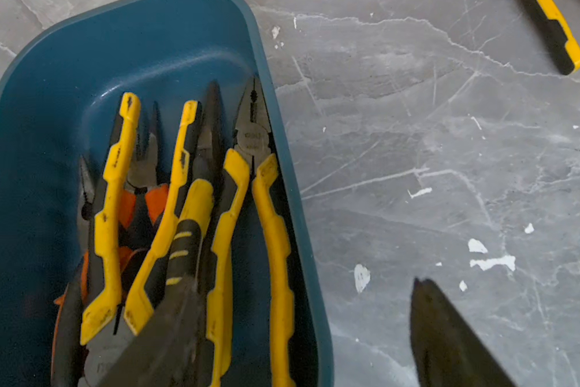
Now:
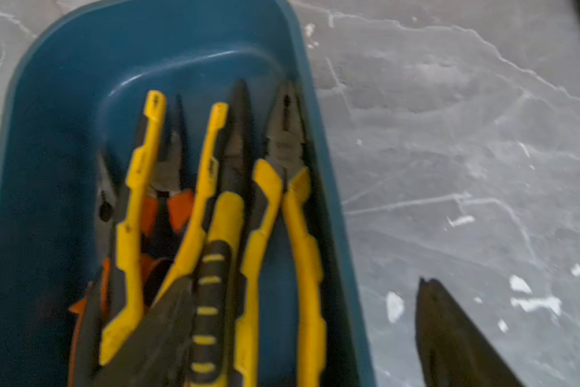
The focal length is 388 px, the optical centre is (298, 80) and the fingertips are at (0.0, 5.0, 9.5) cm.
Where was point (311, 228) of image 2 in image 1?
[278, 208]
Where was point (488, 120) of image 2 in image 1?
[442, 99]
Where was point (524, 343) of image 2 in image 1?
[483, 301]
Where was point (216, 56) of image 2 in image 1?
[189, 62]
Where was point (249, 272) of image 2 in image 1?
[220, 250]
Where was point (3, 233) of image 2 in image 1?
out of view
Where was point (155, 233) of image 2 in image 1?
[133, 227]
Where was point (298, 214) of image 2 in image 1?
[266, 196]
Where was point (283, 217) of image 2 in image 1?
[252, 200]
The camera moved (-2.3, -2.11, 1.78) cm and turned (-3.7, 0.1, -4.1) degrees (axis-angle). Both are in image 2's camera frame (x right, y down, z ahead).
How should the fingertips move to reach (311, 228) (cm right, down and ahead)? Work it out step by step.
Match in image 1: (278, 208)
Lens distortion: small
Without the rotation = (278, 208) rotated by (3.7, -0.1, 4.1) degrees = (270, 179)
Parallax in y = 179 − 228 = -49 px
Pixels from centre = 179 − 80 = 99 px
Depth = (focal length × move down − pixels from centre × move ahead) ÷ parallax = (388 × (-2.11) − 99 × 1.78) ÷ (-49) = (-818.68 − 176.22) ÷ (-49) = -994.9 ÷ (-49) = 20.3 cm
Right of the camera ≈ 0.7 cm
Down from the camera ≈ 7.3 cm
Offset = (right, down, depth) − fingertips = (0.7, 7.3, 20.3) − (0.0, 5.0, 9.5) = (0.7, 2.3, 10.8) cm
Is that point where the fingertips would close? no
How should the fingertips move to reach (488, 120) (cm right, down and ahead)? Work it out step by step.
Match in image 1: (442, 99)
Lens distortion: small
Without the rotation = (442, 99) rotated by (3.7, -0.1, 4.1) degrees = (440, 84)
Parallax in x = 440 − 488 = -48 px
Pixels from centre = 440 − 298 = 142 px
Depth = (focal length × move right − pixels from centre × move ahead) ÷ parallax = (388 × (-2.3) − 142 × 1.78) ÷ (-48) = (-892.4 − 252.76) ÷ (-48) = -1145.16 ÷ (-48) = 23.9 cm
Right of the camera ≈ 11.7 cm
Down from the camera ≈ 2.3 cm
Offset = (right, down, depth) − fingertips = (11.7, 2.3, 23.9) − (0.0, 5.0, 9.5) = (11.7, -2.7, 14.4) cm
Is that point where the fingertips would close? no
